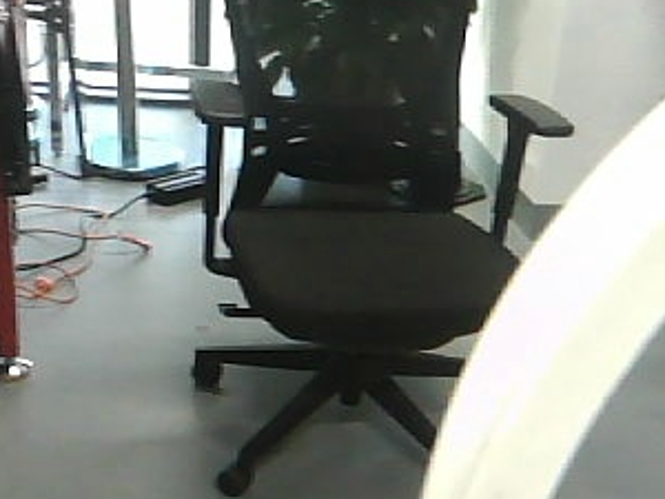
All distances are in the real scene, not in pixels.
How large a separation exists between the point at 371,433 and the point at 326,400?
141 millimetres

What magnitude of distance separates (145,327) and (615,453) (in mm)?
1078

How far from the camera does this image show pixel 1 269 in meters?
2.287

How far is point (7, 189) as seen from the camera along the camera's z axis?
2141 millimetres

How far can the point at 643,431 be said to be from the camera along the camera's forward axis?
227.4cm

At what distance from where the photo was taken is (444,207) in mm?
2337

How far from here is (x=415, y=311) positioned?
5.853ft

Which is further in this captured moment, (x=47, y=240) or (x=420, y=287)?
(x=47, y=240)

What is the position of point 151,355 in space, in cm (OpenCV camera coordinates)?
(-38.7, 23.0, 240.6)

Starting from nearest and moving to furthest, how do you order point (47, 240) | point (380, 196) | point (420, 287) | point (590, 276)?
point (590, 276) < point (420, 287) < point (380, 196) < point (47, 240)

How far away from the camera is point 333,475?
203.8 centimetres

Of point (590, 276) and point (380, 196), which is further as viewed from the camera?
point (380, 196)

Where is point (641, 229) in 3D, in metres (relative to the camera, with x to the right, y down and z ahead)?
(0.022, -0.001, 0.078)

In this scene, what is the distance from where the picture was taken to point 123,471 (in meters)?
2.016

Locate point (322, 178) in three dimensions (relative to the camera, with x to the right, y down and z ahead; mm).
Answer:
(-21, -148, 2337)

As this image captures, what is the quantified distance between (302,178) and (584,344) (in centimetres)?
226.8

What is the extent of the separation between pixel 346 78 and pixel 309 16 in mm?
141

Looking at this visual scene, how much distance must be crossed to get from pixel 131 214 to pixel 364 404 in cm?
121.4

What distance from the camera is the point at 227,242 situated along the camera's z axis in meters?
2.011

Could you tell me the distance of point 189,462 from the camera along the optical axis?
2050 mm

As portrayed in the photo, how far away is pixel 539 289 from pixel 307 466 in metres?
2.012

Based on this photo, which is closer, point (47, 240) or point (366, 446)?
point (366, 446)

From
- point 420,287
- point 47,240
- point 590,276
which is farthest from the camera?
point 47,240
